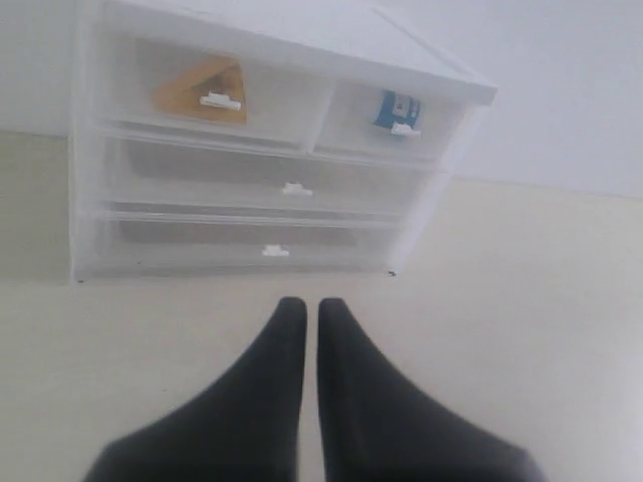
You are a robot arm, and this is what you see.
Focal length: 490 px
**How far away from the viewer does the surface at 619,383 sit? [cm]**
around 52.2cm

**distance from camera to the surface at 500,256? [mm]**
around 683mm

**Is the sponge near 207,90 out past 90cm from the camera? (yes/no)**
no

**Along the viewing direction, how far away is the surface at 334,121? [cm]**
around 43.5cm

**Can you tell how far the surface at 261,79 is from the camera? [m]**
around 0.394m

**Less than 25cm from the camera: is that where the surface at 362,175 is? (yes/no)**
no

